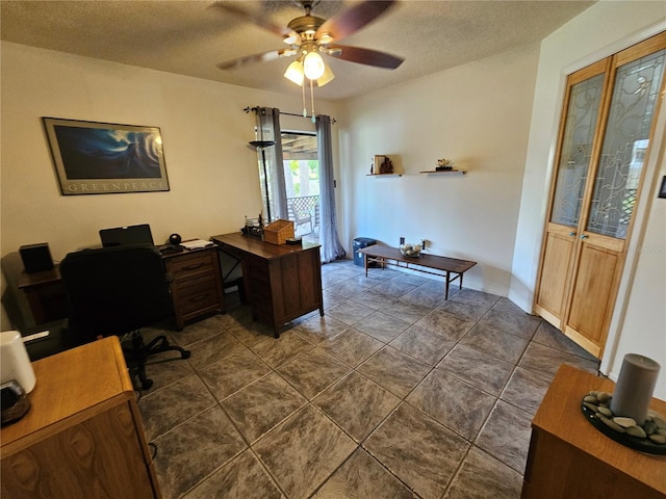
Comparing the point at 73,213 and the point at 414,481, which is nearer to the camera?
the point at 414,481

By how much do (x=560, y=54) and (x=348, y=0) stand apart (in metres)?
1.87

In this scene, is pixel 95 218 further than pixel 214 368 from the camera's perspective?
Yes

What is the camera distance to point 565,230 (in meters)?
2.36

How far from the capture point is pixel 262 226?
10.5 ft

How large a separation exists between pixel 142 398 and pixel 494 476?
217cm

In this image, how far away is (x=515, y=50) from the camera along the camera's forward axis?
2.68 metres

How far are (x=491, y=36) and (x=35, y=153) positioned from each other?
13.1 ft

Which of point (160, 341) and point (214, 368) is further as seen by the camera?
point (160, 341)

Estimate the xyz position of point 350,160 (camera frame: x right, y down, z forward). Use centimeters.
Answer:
(28, -146, 455)

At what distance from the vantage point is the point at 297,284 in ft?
8.69

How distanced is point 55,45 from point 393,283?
3.99 m

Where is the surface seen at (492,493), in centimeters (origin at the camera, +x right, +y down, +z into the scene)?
(73, 112, 127)

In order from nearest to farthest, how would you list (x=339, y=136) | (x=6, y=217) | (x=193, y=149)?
1. (x=6, y=217)
2. (x=193, y=149)
3. (x=339, y=136)

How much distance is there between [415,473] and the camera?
4.52ft

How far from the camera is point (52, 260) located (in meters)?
2.39

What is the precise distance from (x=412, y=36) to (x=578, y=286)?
2.45 meters

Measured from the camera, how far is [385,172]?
3.94 m

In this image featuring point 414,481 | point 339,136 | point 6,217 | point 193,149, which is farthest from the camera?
point 339,136

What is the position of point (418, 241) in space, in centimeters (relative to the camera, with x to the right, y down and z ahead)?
(120, -11, 388)

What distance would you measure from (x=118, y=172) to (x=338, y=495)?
125 inches

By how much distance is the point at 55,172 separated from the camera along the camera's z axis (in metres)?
2.43

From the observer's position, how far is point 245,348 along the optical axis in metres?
2.42
